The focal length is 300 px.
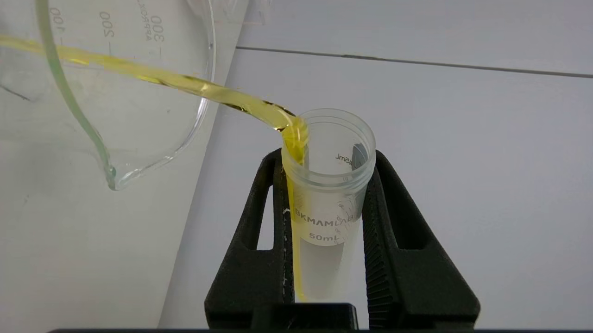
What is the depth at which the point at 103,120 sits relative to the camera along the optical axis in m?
0.208

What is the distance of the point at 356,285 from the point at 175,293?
0.673 ft

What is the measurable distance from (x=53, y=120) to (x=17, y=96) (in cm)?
2.2

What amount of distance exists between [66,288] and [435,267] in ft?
0.741

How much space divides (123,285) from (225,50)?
0.293m

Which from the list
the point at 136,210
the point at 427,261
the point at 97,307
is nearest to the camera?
the point at 427,261

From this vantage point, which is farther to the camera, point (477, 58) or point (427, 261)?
point (477, 58)

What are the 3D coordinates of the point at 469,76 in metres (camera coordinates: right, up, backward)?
(0.217, 0.120, -0.382)

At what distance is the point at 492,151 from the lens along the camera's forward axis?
1.150ft

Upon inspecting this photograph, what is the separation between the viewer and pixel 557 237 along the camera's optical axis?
1.038ft

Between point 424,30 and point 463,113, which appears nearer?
point 463,113

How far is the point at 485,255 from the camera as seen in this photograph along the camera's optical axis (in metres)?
0.319

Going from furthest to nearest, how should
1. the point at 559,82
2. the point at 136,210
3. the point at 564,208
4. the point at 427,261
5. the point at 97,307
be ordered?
1. the point at 559,82
2. the point at 564,208
3. the point at 136,210
4. the point at 97,307
5. the point at 427,261

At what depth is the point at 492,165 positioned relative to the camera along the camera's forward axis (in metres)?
0.346

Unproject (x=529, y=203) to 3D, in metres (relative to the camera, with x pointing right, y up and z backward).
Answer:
(0.255, -0.036, -0.329)

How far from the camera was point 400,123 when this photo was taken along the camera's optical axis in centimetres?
37.3

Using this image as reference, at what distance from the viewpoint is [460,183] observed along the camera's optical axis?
34.4 centimetres

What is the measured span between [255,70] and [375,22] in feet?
0.593

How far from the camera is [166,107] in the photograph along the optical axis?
10.99 inches

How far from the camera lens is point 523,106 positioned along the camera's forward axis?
1.190ft

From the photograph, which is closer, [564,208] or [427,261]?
[427,261]

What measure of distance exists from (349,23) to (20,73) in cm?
38.0

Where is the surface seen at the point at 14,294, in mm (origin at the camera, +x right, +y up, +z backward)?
(-155, -68, -164)
